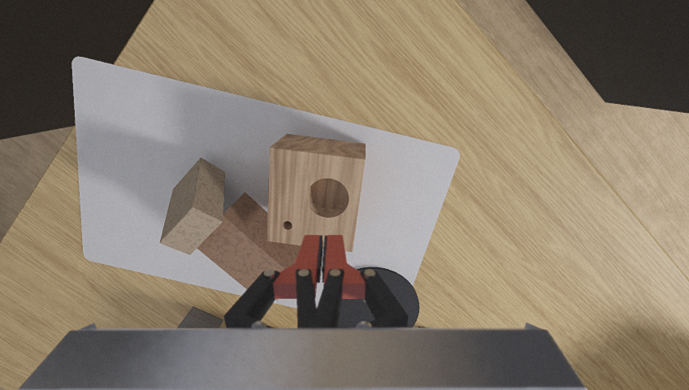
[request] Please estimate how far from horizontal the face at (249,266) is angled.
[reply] 0°
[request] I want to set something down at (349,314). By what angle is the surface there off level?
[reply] 0°
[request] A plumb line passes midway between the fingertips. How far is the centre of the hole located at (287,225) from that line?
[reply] 2 in
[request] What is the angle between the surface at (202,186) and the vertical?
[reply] 0°
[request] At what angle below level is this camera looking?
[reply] 69°
